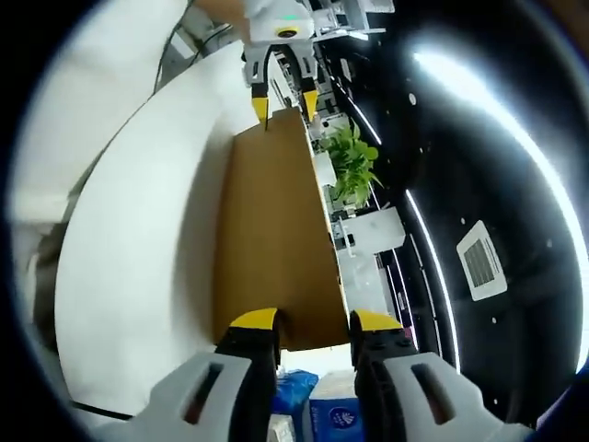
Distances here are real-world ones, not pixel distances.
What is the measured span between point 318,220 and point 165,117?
0.178 meters

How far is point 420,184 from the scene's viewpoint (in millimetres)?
3398

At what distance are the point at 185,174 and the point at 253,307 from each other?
0.134 metres

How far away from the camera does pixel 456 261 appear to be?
8.539 ft

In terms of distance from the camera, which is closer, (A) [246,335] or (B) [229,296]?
(A) [246,335]

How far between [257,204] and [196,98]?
17.4 cm

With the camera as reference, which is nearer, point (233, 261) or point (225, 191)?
point (233, 261)

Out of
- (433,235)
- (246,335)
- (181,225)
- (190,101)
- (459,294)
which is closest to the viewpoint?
(246,335)

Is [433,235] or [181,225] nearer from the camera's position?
[181,225]

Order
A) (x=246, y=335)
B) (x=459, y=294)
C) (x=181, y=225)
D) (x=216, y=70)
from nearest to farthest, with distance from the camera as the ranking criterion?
(x=246, y=335) < (x=181, y=225) < (x=216, y=70) < (x=459, y=294)

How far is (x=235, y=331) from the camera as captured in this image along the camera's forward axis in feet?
0.254

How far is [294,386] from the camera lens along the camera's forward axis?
137 millimetres

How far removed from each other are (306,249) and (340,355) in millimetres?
603

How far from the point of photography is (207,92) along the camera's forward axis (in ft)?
0.668

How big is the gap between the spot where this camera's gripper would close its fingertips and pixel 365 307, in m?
1.171

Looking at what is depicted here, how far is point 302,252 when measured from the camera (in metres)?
0.135

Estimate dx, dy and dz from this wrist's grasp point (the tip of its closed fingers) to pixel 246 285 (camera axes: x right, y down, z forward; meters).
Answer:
(-0.060, -0.008, 0.011)

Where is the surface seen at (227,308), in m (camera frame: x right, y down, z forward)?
(-0.066, 0.068, 0.137)

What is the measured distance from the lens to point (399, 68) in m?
2.276

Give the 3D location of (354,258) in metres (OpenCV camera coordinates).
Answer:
(0.312, 0.234, 1.295)

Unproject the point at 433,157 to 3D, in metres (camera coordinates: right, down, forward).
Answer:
(2.065, -1.107, 2.628)

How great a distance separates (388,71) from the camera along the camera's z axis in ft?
8.691

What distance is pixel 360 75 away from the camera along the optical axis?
3842 millimetres

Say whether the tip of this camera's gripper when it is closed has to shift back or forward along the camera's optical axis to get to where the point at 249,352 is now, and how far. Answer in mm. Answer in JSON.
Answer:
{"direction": "back", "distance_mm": 64}

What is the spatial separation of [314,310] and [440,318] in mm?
5213

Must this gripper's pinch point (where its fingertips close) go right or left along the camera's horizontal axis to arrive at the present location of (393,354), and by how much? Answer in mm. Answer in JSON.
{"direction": "right", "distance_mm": 23}

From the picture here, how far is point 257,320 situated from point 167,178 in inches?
5.30
